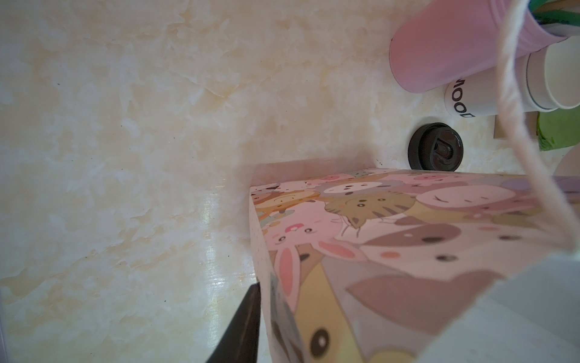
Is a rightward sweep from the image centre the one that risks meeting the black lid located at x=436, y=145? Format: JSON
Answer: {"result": "yes"}
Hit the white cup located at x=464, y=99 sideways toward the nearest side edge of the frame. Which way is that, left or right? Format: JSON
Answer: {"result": "right"}
